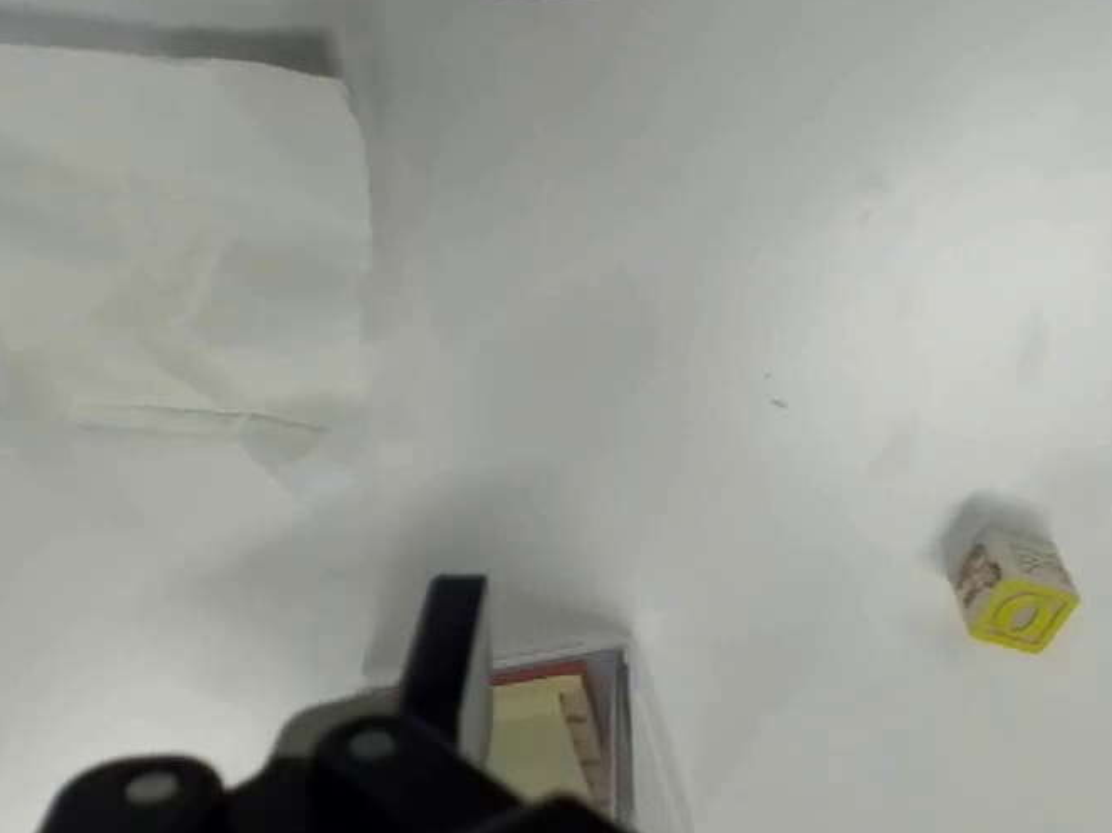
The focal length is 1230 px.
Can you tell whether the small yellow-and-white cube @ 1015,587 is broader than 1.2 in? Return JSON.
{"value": true}

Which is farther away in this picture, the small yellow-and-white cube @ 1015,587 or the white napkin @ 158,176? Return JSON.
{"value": "small yellow-and-white cube"}

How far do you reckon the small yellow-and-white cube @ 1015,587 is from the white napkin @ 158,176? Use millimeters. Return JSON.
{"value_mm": 320}

